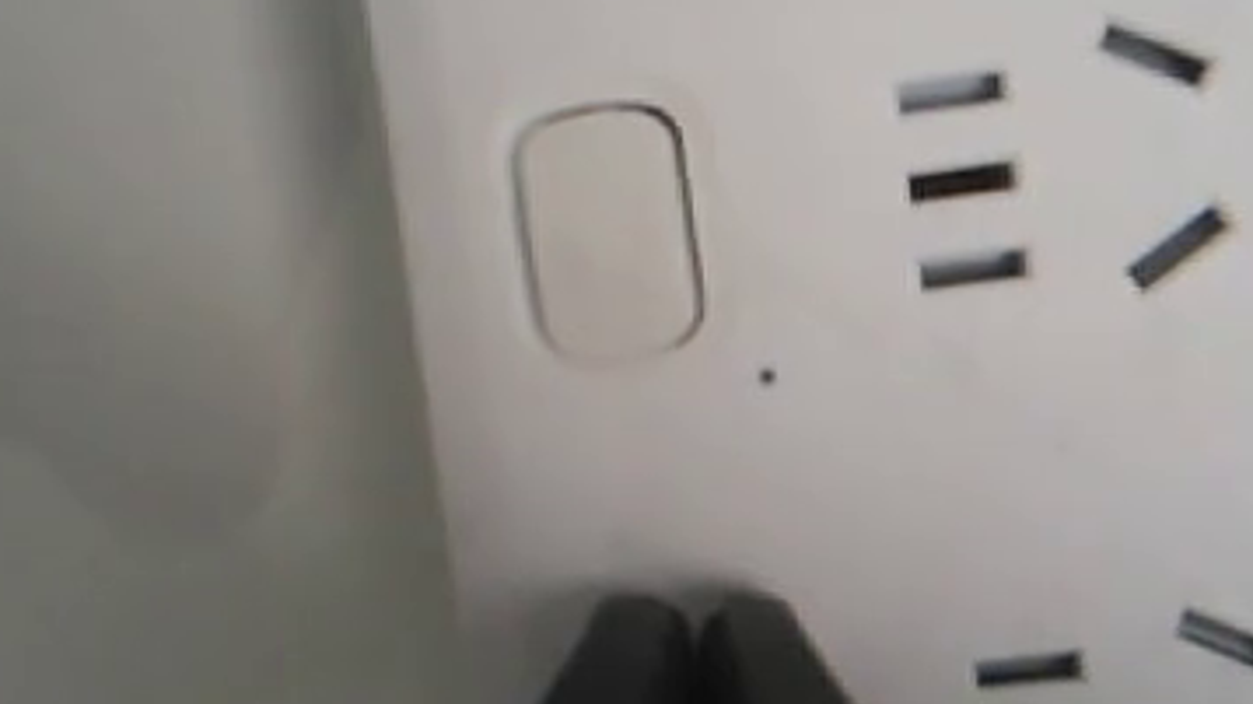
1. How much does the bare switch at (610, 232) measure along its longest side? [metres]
0.018 m
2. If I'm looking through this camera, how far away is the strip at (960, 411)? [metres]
0.122 m
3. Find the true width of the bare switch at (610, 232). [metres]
0.012 m
